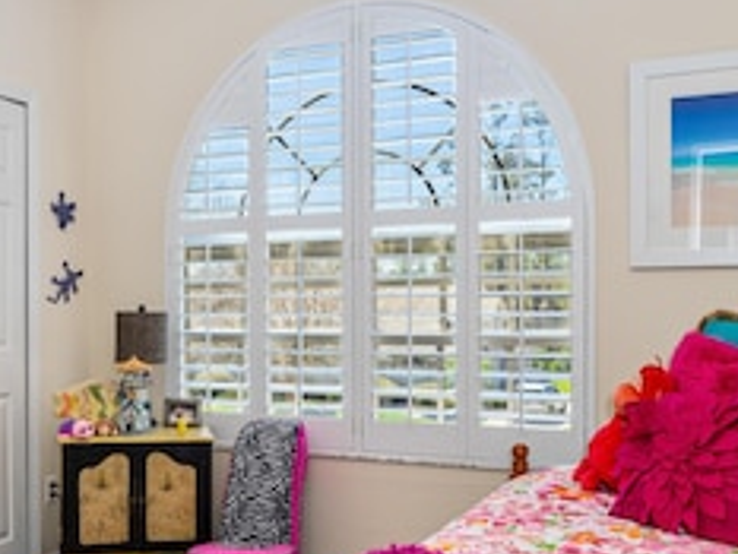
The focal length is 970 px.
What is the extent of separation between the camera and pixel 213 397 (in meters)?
4.14

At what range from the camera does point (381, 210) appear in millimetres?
3865

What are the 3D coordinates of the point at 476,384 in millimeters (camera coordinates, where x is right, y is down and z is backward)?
(394, 409, -3702)

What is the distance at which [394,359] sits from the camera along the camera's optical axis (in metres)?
3.83

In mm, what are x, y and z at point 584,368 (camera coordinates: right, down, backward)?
(757, 333, -3550)

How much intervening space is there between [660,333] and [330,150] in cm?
145

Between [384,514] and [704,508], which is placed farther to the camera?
[384,514]

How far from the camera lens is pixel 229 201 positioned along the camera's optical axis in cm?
415

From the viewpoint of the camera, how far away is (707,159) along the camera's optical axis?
135 inches

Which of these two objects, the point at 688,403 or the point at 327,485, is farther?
the point at 327,485

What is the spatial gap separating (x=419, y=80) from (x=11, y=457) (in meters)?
2.29

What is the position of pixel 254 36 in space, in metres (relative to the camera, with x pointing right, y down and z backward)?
(-0.49, -1.01, -4.13)

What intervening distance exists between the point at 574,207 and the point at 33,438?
2.44 meters

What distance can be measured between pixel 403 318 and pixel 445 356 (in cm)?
22

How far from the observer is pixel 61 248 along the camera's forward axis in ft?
14.0

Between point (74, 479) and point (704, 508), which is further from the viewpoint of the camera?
point (74, 479)

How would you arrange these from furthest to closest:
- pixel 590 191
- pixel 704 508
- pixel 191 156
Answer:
pixel 191 156 > pixel 590 191 > pixel 704 508

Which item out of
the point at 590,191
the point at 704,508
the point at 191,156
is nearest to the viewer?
the point at 704,508

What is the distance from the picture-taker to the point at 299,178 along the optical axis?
4017 millimetres

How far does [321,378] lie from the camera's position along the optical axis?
395 cm

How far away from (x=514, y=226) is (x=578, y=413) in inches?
28.3

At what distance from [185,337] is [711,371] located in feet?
7.65

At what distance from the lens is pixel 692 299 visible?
11.3ft
